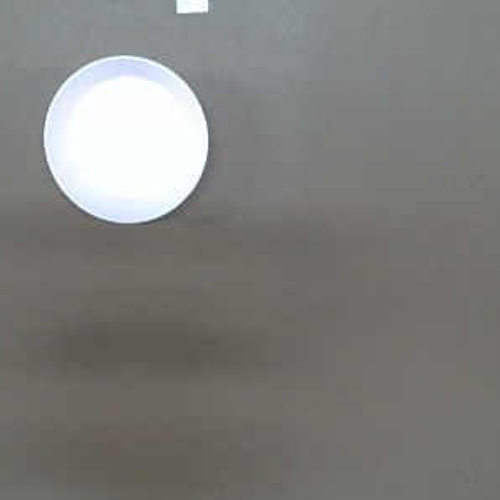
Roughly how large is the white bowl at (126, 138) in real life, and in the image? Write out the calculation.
Physical size ≈ 12.8 cm
Edges: (67, 80), (185, 199)
Size in the image = sqrt((185 - 67)^2 + (199 - 80)^2) = 168 px
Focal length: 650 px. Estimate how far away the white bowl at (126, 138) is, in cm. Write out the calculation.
Depth = focal length * physical size / size in the image = 650 * 12.8 / 168 = 49.5 cm
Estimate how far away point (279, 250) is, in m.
0.543
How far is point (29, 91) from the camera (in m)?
0.503
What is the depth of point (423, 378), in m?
0.572
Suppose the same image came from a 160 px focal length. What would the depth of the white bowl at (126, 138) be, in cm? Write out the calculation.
Depth = focal length * physical size / size in the image = 160 * 12.8 / 168 = 12.2 cm
